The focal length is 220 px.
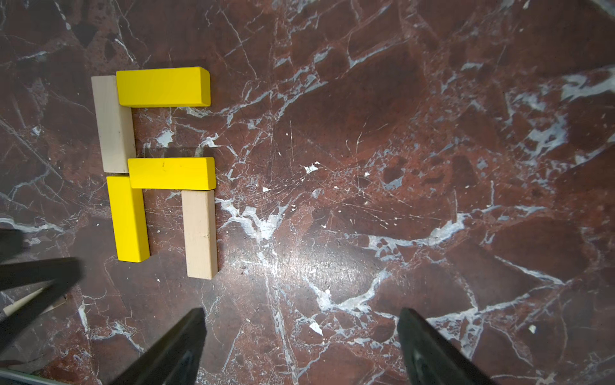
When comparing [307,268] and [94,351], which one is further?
[94,351]

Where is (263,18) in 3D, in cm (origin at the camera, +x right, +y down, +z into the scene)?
(-3.4, -14.4, 19.3)

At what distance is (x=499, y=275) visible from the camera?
0.638 feet

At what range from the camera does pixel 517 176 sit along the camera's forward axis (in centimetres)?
17.9

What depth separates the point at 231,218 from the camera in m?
0.231

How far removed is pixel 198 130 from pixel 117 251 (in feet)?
0.534

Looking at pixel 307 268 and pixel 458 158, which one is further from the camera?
pixel 307 268

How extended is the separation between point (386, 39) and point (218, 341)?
343 mm

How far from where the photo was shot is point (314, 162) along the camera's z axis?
0.206 m

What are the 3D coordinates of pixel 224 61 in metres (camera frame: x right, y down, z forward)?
(-0.073, -0.116, 0.205)

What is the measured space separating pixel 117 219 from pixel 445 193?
336 millimetres

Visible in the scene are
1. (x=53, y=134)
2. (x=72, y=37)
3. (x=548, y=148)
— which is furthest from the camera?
(x=53, y=134)

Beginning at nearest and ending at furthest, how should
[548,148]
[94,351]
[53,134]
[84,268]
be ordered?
[548,148], [53,134], [84,268], [94,351]

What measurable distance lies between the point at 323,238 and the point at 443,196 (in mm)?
115

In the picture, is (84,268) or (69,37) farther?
(84,268)

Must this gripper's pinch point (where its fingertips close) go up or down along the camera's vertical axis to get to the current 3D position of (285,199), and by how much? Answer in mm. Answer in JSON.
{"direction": "up", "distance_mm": 44}

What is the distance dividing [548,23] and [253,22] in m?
0.231

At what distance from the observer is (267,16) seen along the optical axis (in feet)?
0.629

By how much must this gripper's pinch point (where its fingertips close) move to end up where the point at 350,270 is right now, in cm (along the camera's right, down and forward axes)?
(4.9, 2.2, 12.3)

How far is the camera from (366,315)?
0.731 feet

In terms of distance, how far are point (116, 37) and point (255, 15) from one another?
14.9 cm

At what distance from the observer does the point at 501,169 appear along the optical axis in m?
0.181

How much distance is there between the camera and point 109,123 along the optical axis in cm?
22.1

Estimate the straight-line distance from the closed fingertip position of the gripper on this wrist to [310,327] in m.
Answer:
0.165

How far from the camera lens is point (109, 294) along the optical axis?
27.9cm

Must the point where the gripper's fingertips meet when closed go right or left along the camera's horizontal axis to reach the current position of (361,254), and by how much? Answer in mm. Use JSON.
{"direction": "right", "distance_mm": 58}

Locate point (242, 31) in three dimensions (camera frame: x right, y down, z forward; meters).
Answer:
(-0.054, -0.137, 0.198)
